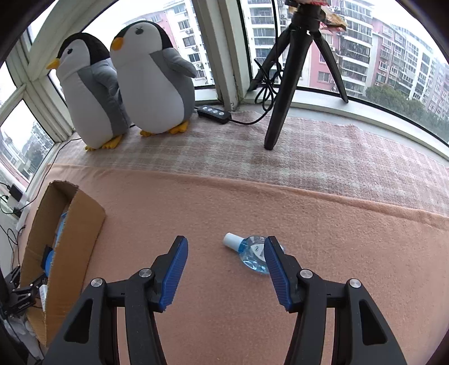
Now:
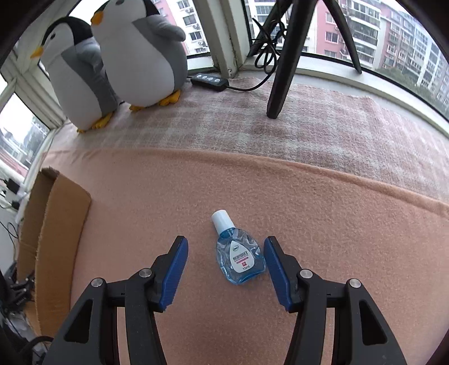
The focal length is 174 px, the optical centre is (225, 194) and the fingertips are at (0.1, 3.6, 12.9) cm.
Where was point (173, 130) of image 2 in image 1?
[184, 157]
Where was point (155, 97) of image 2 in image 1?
[166, 126]
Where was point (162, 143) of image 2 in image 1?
[174, 168]
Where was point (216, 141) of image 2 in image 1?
[222, 169]
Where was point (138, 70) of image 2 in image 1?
[153, 100]
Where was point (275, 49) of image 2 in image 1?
[272, 89]
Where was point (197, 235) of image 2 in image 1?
[209, 246]
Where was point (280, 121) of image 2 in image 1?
[275, 152]
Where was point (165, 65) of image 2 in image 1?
[176, 97]
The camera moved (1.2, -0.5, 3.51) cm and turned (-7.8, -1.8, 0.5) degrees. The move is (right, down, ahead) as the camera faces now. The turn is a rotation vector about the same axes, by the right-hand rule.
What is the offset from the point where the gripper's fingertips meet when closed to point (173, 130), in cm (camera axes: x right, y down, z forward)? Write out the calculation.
Same point in image 1: (184, 157)
Lens distortion: too large to triangulate
Depth by eye ≈ 20.0 cm
Right of the camera ≈ -6.5 cm
Down from the camera ≈ -8.1 cm
Offset = (right, down, depth) - fingertips = (-6.5, -8.1, 20.0) - (0.1, 3.6, 12.9) = (-6.6, -11.7, 7.1) cm
Would the fingertips close on that exact spot? no
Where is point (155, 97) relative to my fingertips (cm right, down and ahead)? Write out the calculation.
Same point in image 1: (166, 126)
Lens distortion: too large to triangulate
Depth by eye ≈ 21.4 cm
Right of the camera ≈ -10.3 cm
Down from the camera ≈ -14.4 cm
Offset = (right, down, depth) - fingertips = (-10.3, -14.4, 21.4) - (0.1, 3.6, 12.9) = (-10.4, -18.0, 8.5) cm
Would the fingertips close on that exact spot? no
